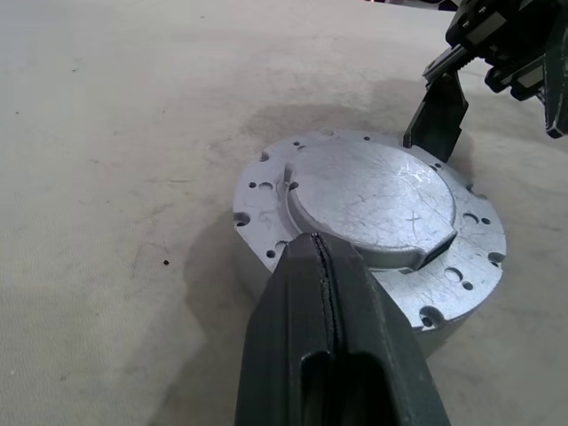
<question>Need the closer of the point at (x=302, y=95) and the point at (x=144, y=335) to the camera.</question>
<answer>the point at (x=144, y=335)</answer>
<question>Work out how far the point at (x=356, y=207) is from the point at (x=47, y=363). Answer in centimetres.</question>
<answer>11.0 cm</answer>
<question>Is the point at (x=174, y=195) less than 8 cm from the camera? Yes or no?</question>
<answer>no</answer>
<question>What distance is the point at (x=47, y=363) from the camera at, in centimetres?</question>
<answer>10.6 cm</answer>
